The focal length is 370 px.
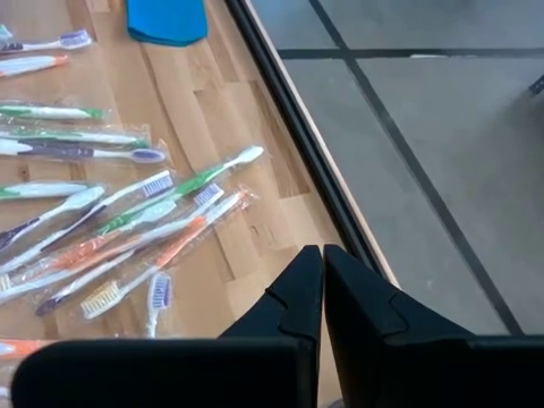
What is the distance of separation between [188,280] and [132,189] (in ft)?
0.333

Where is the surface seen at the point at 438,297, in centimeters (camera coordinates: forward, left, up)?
(143.4, -66.3, -37.3)

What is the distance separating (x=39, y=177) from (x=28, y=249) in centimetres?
7.5

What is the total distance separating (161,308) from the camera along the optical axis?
0.314 meters

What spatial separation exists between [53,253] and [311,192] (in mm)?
255

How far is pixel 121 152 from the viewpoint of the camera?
375 mm

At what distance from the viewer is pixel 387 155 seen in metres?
1.732

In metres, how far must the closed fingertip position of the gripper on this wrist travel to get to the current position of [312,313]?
0.044

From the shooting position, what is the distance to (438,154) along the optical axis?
184.9 cm

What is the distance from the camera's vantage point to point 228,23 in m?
0.523

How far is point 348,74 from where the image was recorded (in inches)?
76.20

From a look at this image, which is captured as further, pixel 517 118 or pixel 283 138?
pixel 517 118

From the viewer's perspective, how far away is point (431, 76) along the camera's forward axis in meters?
2.167

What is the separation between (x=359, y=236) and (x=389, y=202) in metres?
1.276

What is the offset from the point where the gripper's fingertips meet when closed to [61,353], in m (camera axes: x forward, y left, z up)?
(-0.072, 0.037, 0.004)

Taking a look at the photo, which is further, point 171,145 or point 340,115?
point 340,115

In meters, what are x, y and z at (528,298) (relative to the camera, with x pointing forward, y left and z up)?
(1.575, -1.149, -0.424)

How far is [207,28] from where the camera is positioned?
0.504 m

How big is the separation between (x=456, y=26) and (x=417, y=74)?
799 mm

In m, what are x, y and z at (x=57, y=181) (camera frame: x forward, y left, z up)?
(0.344, 0.193, 0.020)

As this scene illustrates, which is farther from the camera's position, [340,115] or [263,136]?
[340,115]

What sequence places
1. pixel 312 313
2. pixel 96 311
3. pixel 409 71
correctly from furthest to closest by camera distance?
pixel 409 71 → pixel 96 311 → pixel 312 313

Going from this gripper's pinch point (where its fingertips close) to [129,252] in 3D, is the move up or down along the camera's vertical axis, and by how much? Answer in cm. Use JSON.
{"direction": "down", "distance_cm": 2.4}

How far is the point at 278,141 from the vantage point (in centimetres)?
44.5

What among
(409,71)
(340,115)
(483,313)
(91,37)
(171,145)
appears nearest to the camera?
(171,145)

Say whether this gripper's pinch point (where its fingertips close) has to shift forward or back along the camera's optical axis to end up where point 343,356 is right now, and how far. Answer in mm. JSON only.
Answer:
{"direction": "back", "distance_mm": 27}

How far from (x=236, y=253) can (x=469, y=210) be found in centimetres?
169.1
